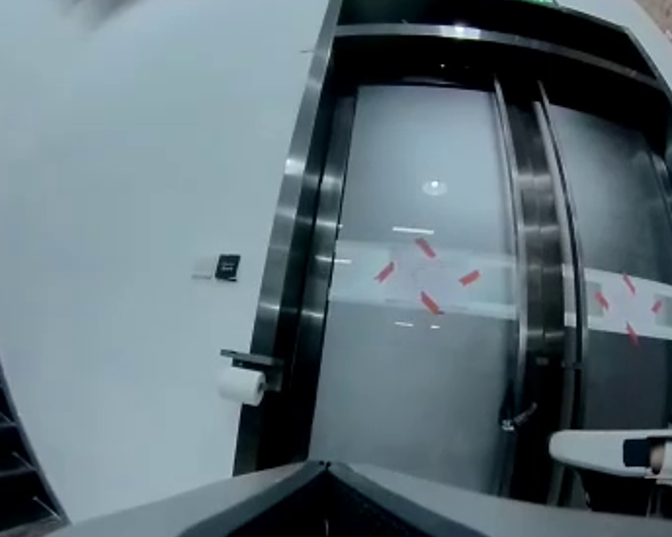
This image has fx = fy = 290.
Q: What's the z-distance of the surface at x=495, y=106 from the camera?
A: about 132.0 cm
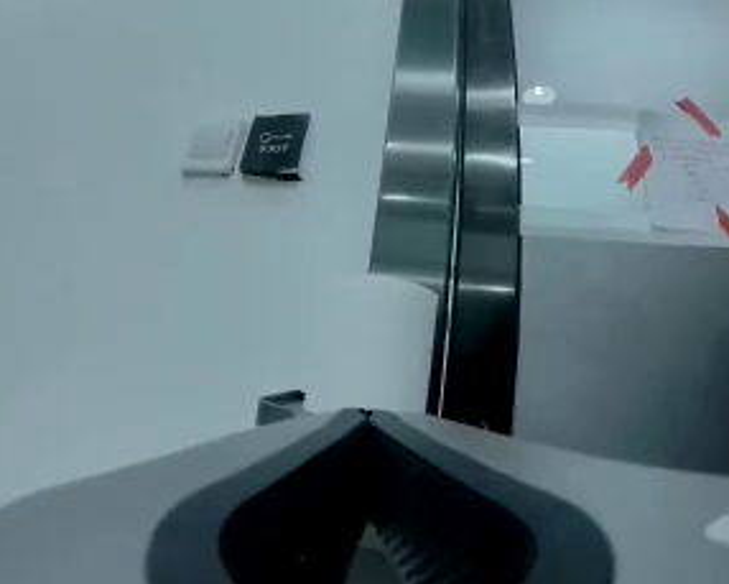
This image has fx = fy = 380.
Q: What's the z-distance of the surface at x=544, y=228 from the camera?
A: about 55.8 cm
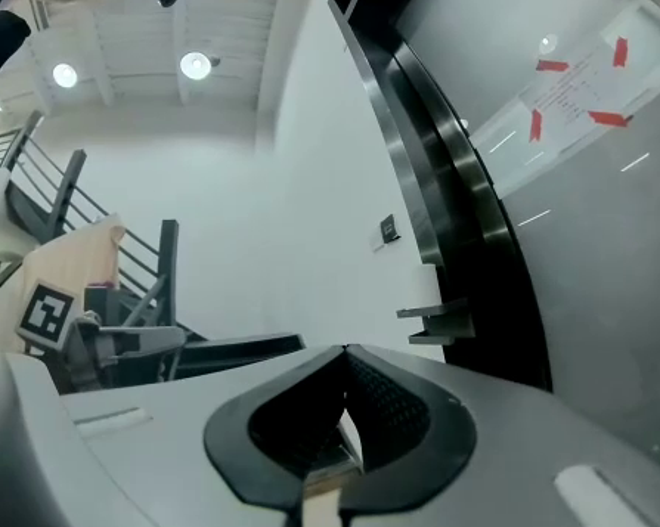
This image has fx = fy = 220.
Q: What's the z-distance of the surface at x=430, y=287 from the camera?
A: about 51.4 cm
